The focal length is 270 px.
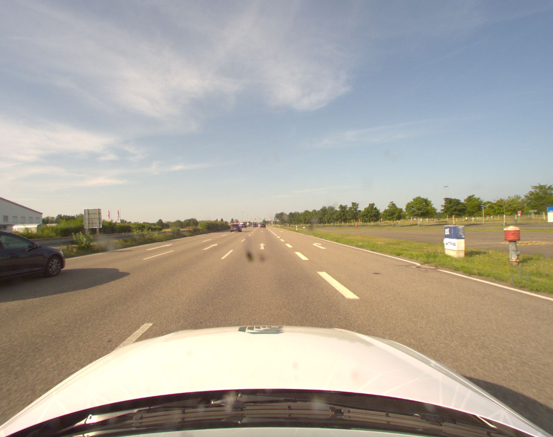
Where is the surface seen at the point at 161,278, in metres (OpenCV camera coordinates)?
(-3.29, 1.69, 7.53)

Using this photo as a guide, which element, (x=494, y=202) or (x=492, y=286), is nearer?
(x=492, y=286)

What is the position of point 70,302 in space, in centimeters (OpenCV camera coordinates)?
(-411, 166, 514)

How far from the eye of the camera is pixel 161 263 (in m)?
10.6

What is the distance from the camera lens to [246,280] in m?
7.31

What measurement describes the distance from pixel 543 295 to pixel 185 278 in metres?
8.11

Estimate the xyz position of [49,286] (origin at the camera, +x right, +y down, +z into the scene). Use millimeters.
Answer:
(-5853, 1720, 6602)

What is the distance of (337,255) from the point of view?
1287cm

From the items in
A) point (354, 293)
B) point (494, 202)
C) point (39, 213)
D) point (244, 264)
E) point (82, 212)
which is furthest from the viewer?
point (39, 213)

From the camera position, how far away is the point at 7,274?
20.5 feet

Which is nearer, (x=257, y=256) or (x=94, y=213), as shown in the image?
(x=257, y=256)

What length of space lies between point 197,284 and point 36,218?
3068 inches

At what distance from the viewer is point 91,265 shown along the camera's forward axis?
32.6 ft

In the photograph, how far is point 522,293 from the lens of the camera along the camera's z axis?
608 cm

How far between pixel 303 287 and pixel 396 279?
277 centimetres

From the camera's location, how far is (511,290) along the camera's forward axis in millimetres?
6346

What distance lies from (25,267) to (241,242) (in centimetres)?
1608

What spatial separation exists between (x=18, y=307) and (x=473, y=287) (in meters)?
9.51

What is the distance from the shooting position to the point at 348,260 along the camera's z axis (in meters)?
11.1

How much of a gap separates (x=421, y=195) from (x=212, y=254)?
65457 millimetres

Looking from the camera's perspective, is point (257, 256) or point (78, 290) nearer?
point (78, 290)

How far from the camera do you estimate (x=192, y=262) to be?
10.9m

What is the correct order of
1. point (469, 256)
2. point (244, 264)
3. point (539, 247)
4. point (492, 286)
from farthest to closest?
point (539, 247)
point (469, 256)
point (244, 264)
point (492, 286)
